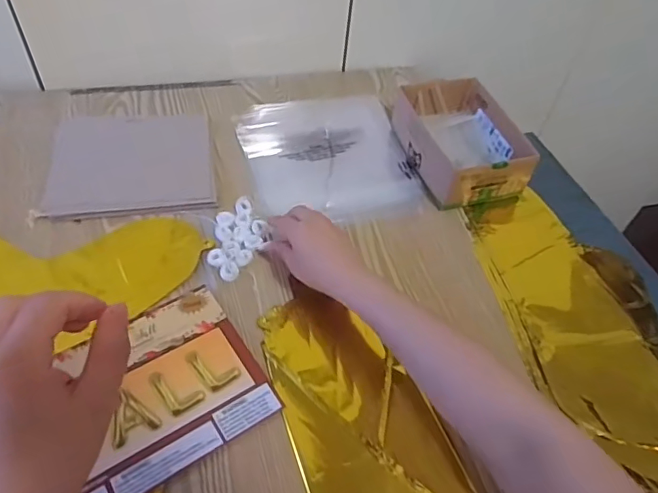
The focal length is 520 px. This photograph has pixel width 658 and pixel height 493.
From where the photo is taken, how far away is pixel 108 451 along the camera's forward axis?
437 mm

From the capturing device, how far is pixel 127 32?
742mm

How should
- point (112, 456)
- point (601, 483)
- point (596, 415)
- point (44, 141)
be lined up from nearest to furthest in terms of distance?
point (601, 483) → point (112, 456) → point (596, 415) → point (44, 141)

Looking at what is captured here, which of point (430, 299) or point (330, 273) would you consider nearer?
point (330, 273)

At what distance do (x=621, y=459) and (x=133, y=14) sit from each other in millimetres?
802

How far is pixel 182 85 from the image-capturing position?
2.664ft

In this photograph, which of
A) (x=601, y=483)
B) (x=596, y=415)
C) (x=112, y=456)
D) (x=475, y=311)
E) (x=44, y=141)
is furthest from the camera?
(x=44, y=141)

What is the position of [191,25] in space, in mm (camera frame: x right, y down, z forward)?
(-203, -326, 759)

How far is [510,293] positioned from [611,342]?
114 mm

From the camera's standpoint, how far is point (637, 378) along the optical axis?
1.784 ft

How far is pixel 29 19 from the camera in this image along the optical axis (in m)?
0.682

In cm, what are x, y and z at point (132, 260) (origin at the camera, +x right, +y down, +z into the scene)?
(-23.6, 1.7, 62.0)

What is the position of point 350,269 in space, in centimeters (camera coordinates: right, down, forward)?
(1.9, 2.1, 47.2)

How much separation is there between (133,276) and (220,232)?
12.3 cm

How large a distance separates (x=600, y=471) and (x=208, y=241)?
1.391 ft

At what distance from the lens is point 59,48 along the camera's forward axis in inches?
28.34

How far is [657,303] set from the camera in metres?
0.650

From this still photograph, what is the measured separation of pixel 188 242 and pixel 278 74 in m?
0.357

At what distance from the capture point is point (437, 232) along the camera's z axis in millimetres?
648

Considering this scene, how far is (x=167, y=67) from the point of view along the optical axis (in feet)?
2.603

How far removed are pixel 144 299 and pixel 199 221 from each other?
120 millimetres

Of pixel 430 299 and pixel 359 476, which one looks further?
pixel 430 299

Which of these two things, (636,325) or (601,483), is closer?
(601,483)
